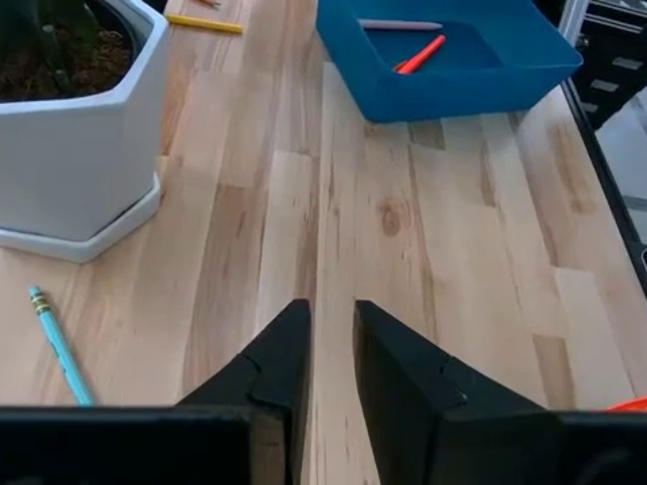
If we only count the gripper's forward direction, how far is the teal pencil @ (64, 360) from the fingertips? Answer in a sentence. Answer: The teal pencil @ (64, 360) is 13.0cm ahead.
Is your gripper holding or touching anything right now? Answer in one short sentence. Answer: No, my gripper is open and there is nothing between its fingers.
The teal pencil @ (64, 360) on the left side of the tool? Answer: yes
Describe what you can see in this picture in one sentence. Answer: A black gripper is above a light wooden tabletop that has a potted plant in a white pot, a blue tray with a couple of slim items in it, and some pencils.
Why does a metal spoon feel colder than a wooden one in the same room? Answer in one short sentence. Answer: Metal conducts heat away from your hand faster than wood does.
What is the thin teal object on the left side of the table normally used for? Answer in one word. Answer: Writing
